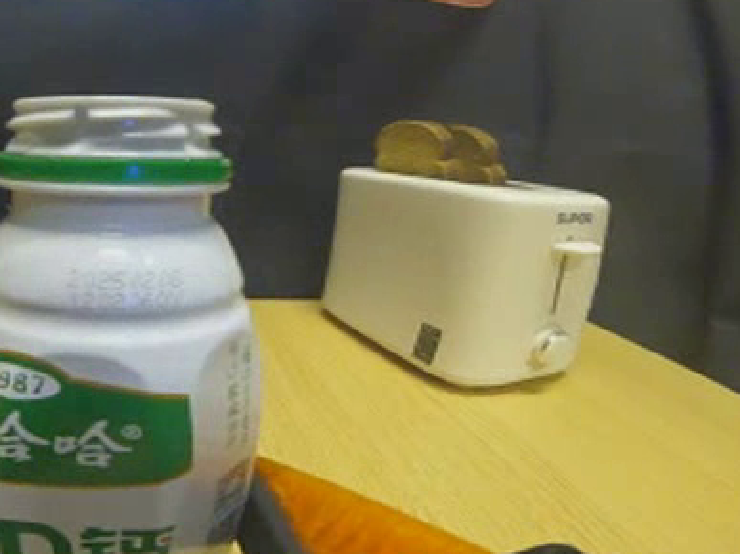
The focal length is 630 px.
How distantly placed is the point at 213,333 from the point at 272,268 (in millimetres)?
547

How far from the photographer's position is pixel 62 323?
0.09 meters

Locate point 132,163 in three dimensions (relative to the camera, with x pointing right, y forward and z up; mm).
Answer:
(-37, 90, 21)

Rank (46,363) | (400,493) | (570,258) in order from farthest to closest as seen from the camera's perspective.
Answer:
(570,258) > (400,493) > (46,363)

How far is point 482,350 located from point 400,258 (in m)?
0.11

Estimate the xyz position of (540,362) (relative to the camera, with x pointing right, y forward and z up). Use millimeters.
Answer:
(138, 461, -72)

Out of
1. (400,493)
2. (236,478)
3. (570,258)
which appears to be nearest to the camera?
(236,478)

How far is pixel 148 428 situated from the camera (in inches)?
3.78

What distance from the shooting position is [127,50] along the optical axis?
492 millimetres

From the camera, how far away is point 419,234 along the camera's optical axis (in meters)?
0.48

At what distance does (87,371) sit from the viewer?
0.09 metres

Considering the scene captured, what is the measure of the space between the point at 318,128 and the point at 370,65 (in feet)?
0.32

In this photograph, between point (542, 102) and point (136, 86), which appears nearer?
point (136, 86)

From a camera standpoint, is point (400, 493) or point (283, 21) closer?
point (400, 493)

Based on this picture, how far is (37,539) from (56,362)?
0.05 metres

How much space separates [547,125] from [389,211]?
355 millimetres

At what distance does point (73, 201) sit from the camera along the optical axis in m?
0.09

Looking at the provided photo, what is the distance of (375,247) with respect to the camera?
53.7 centimetres

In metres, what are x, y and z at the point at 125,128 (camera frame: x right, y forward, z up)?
(-0.039, 0.092, 0.028)

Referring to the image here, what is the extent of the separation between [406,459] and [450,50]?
0.52 meters

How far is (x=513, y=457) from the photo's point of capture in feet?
1.15

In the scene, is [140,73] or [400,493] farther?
[140,73]

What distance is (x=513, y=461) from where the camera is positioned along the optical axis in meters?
0.34
